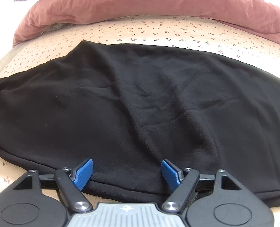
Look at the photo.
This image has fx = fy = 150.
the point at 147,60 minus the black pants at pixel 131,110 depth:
6.8 centimeters
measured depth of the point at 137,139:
17.2 centimeters
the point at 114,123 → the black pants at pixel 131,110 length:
2.9 centimeters
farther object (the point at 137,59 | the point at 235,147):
The point at 137,59
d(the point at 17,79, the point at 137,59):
30.9 centimeters
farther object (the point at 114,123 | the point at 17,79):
The point at 17,79
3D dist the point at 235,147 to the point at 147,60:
20.0 centimeters
